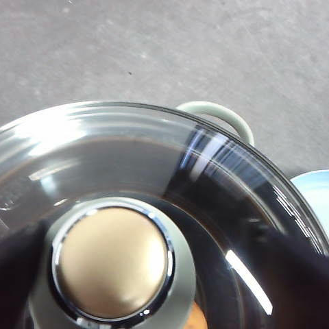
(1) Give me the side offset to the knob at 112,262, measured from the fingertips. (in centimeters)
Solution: Should be 1.2 centimeters to the left.
